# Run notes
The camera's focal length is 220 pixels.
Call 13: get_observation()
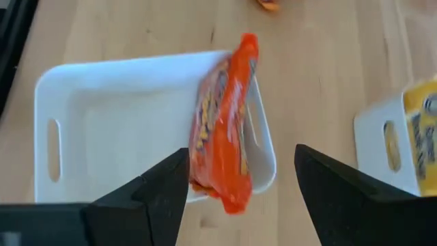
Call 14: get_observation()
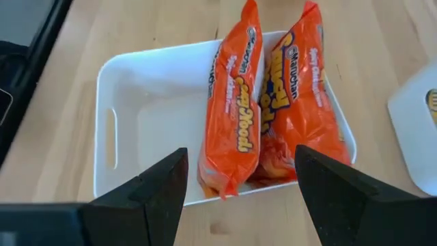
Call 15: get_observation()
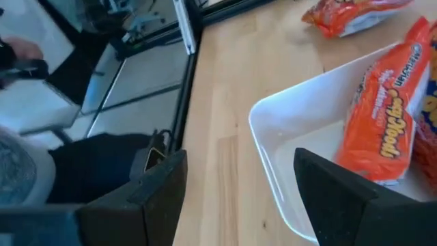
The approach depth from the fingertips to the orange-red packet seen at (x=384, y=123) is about 2.2 inches.
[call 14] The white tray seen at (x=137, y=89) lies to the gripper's left.
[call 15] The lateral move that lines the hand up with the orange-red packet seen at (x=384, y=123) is 4.4 inches to the right.
